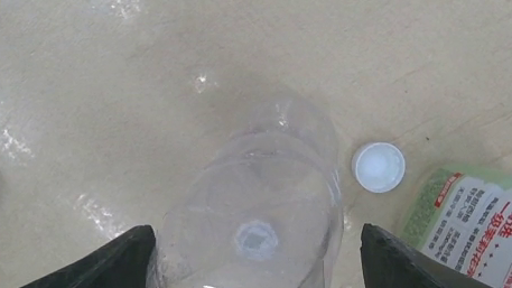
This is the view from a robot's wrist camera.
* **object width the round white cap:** 32 millimetres
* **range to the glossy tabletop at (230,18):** 261 millimetres
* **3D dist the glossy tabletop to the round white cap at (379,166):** 126 millimetres
